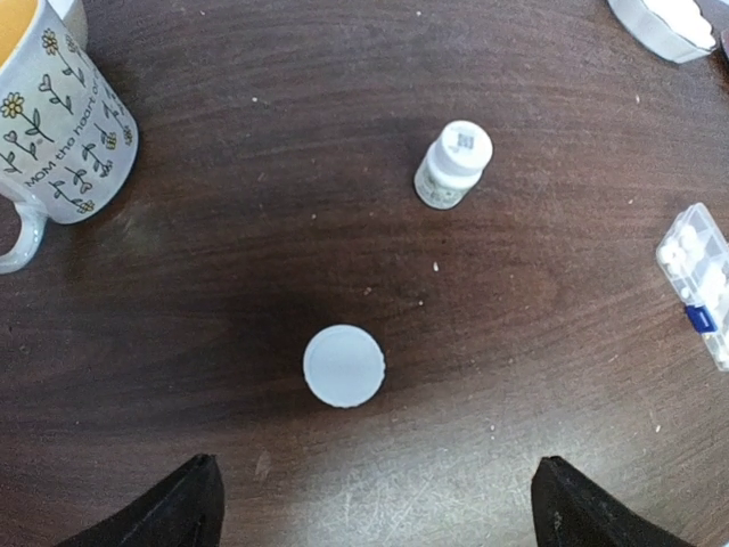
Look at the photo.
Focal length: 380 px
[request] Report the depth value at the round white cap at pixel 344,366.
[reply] Around 136 mm.
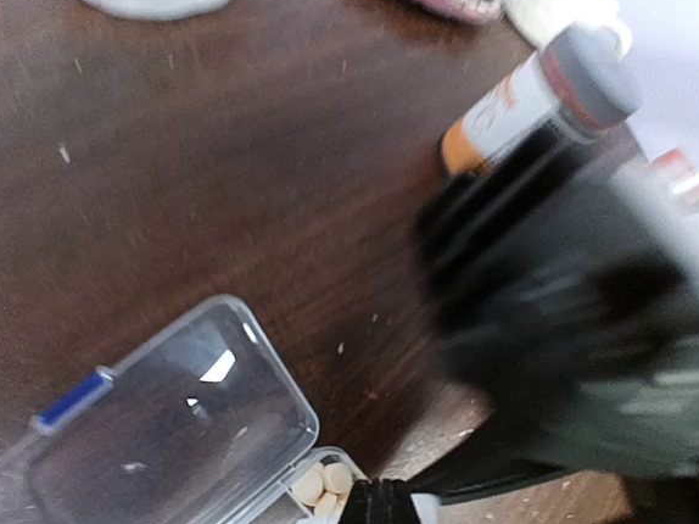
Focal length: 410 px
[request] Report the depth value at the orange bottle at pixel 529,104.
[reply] Around 169 mm.
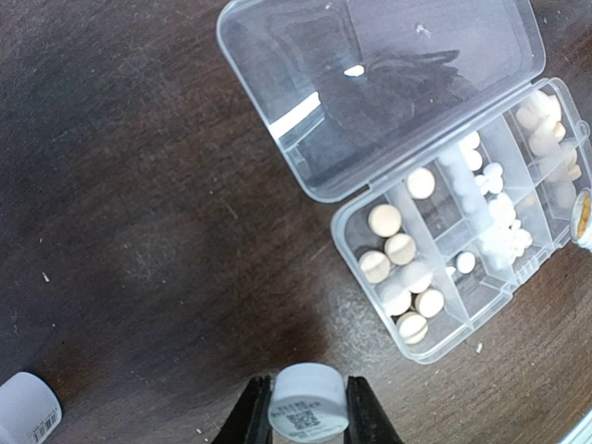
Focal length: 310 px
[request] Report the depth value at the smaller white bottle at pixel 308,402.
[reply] Around 76 mm.
